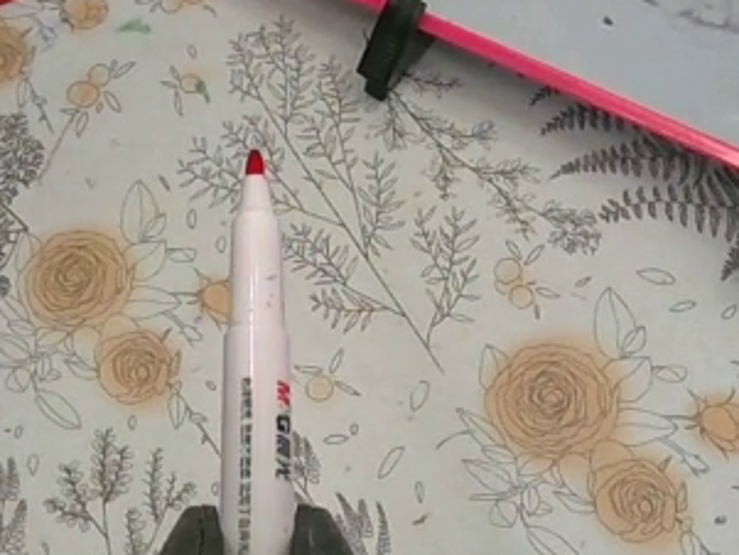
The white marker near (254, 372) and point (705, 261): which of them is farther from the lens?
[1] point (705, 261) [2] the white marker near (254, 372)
[1]
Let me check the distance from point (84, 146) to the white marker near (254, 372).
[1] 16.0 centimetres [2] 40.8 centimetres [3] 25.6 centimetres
[3]
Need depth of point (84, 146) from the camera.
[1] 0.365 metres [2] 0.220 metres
[1]
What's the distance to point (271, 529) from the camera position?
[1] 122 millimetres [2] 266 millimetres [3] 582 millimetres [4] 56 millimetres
[1]
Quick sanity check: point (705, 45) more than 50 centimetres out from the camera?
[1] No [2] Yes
[1]
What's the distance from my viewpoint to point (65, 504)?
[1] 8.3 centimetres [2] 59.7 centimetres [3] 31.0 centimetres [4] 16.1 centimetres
[3]
